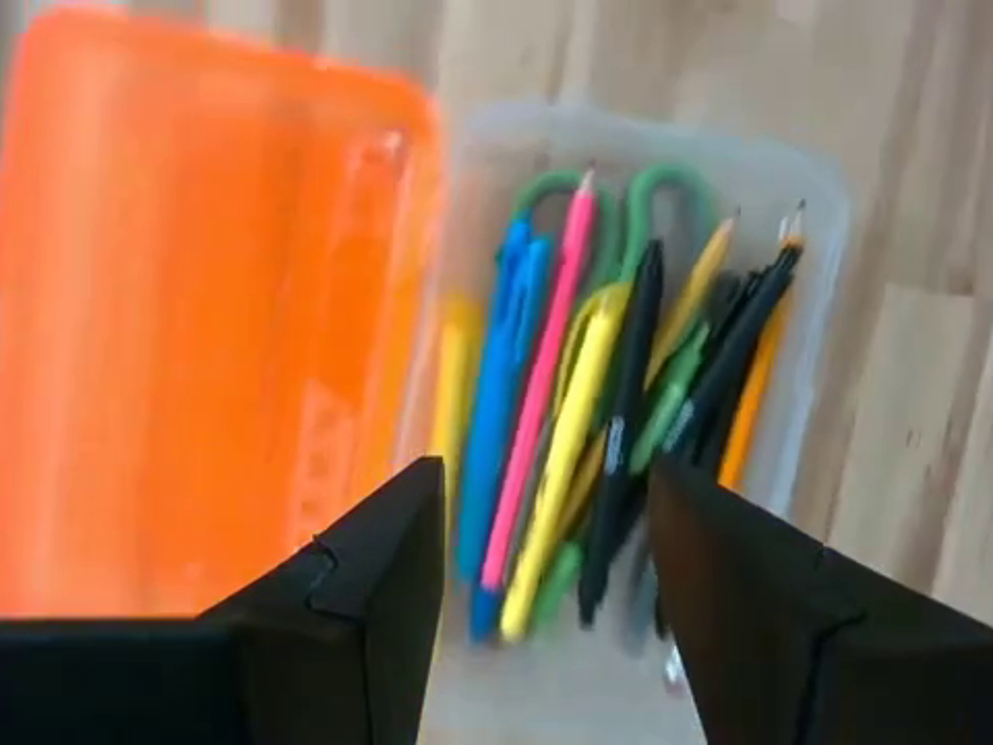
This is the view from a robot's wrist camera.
Looking at the gripper, you'd find the green scissor handles at pixel 638,205 off to the right in this shot.
The horizontal direction the orange lid at pixel 185,311 must move in the image to reach the green scissor handles at pixel 638,205 is right.
